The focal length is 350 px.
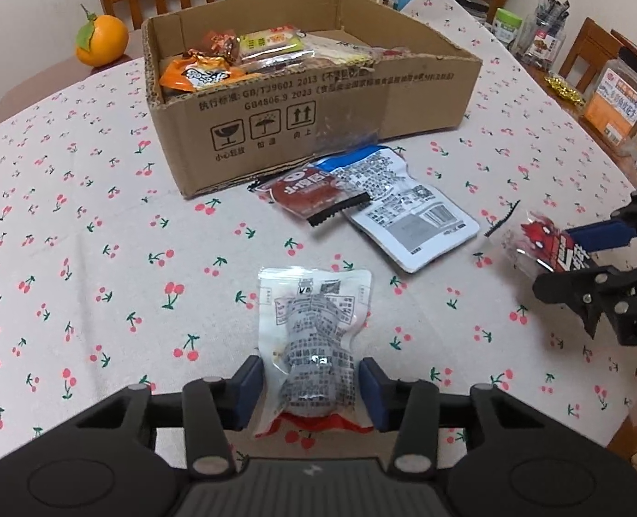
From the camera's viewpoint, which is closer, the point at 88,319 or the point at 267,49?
the point at 88,319

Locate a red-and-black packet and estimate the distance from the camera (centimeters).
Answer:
(542, 244), 17.0 centimeters

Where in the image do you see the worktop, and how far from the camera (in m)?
(62,250), 0.196 m

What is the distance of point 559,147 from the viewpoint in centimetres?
30.8

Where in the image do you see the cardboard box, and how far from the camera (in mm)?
[316, 106], 207 mm

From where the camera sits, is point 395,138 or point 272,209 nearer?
point 272,209

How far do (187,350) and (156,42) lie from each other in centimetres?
34.7

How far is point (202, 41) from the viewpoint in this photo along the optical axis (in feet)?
1.100

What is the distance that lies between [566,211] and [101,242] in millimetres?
375

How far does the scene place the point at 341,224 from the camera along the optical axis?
0.716 ft

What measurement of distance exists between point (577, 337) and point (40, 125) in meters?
0.560

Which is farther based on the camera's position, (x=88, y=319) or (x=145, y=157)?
(x=145, y=157)

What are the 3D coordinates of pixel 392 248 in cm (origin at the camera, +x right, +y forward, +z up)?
(4.1, 19.0, 0.6)

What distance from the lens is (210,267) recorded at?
0.196 meters

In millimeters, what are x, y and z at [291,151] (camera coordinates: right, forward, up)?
(-18, 231, 75)

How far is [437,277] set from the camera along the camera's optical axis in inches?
7.94

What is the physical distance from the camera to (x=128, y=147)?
256 millimetres

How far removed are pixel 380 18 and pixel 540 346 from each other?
36.2 centimetres

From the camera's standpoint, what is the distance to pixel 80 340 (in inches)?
6.45

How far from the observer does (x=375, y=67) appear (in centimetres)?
19.8
